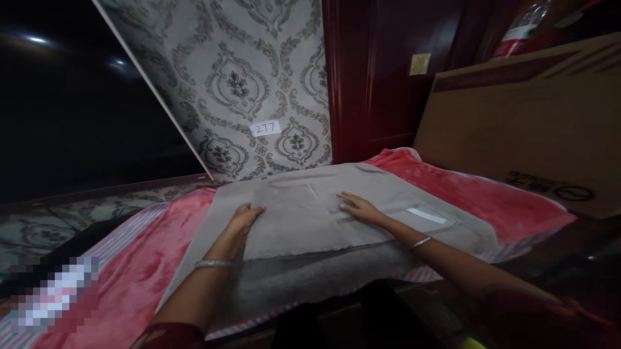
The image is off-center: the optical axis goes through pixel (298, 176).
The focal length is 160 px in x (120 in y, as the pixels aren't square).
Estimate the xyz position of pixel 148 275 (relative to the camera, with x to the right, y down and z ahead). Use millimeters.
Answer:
(-377, 330, 392)

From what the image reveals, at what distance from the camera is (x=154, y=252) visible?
45.8 centimetres

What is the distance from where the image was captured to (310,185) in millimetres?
664

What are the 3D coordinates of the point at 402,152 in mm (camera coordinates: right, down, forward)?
(554, -159, 836)

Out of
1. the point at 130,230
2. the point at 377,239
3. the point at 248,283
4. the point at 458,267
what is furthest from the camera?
the point at 130,230

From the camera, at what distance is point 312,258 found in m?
0.36

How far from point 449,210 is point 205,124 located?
92.6 centimetres

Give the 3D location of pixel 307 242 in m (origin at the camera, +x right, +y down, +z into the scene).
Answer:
(0.020, 0.207, 0.364)

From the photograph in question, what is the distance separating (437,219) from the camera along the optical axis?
1.421ft

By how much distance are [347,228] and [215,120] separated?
27.24 inches

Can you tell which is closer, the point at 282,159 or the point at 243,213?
the point at 243,213

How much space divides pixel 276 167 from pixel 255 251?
54.7 cm

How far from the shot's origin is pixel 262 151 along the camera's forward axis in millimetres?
738

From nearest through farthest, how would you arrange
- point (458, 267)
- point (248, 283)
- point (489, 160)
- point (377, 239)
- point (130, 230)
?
1. point (458, 267)
2. point (248, 283)
3. point (377, 239)
4. point (489, 160)
5. point (130, 230)

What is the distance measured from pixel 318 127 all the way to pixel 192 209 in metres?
0.71

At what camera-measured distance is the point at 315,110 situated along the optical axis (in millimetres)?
687

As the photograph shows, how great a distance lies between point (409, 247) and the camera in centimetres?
32.2

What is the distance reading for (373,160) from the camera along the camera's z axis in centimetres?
82.5

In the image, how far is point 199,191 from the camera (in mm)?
738

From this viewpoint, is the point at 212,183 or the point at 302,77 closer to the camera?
the point at 302,77

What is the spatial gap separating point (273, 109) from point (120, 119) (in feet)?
7.55

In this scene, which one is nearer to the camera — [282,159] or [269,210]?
[269,210]

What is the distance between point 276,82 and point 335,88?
0.24 m
